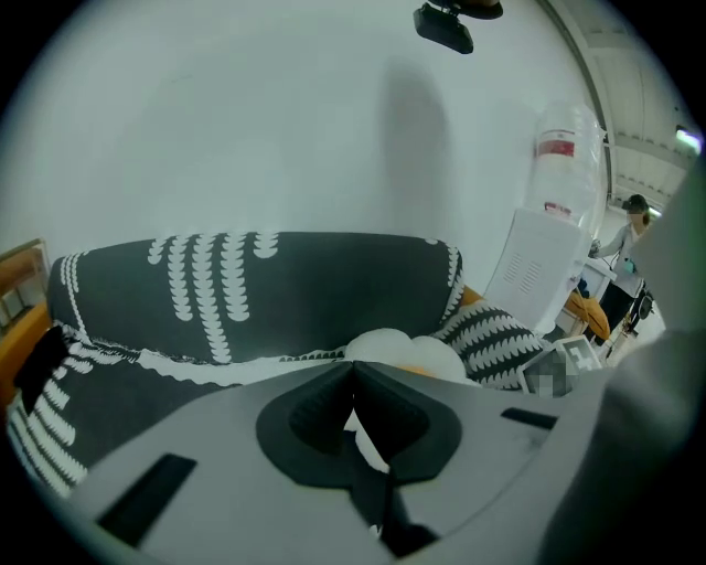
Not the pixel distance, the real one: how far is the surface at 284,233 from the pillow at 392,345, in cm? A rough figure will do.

Best guess: 34 centimetres.

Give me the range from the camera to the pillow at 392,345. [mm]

356 millimetres, roughly.

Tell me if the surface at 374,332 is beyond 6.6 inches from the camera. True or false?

true

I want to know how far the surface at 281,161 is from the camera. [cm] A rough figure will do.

Somewhere near 29 centimetres.

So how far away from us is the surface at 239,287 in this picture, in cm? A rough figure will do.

It's 30 centimetres away.

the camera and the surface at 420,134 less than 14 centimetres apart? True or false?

false

